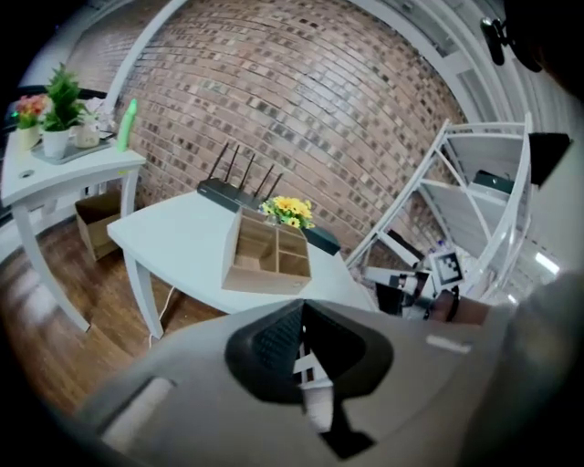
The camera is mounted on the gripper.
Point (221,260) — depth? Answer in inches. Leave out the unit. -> 11.7
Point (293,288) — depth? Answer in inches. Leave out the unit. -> 12.6
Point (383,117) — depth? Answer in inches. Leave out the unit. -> 21.7
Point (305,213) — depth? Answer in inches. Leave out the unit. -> 19.9
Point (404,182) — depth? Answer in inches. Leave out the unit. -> 28.1
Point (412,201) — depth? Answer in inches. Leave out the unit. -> 29.8
